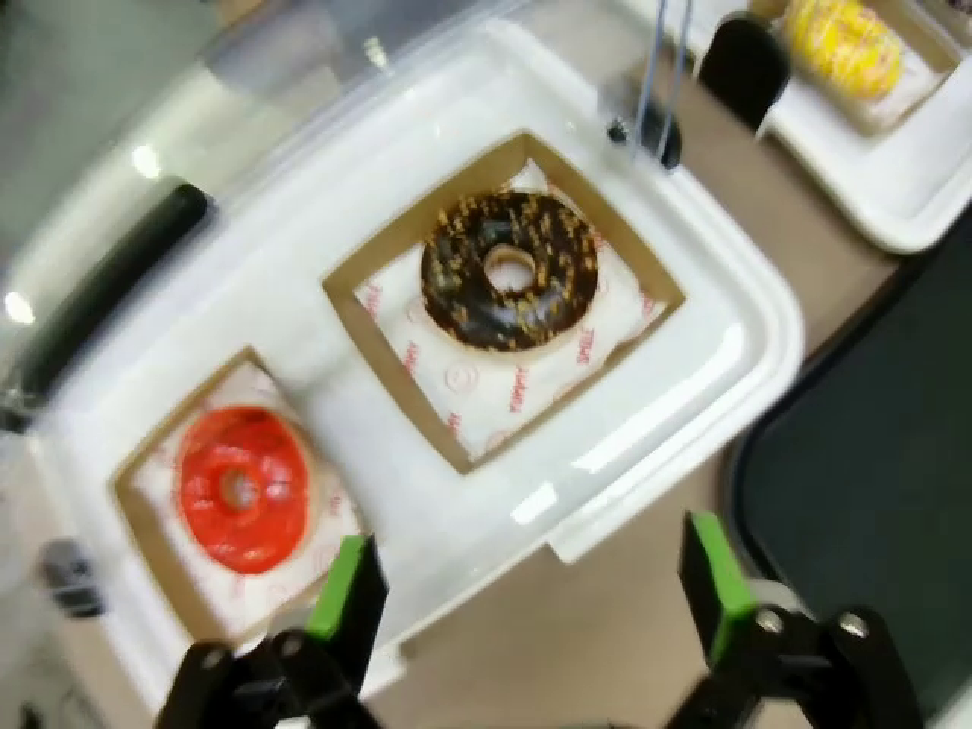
Suppose the picture is reflected across a vertical line. Would the chocolate-glazed donut seen at (x=535, y=228) then sit to the left or right of the red-glazed donut seen at (x=245, y=489)?
left
Which word wrongly describes where the chocolate-glazed donut seen at (x=535, y=228) is relative to the red-glazed donut seen at (x=245, y=489), left or right?
left
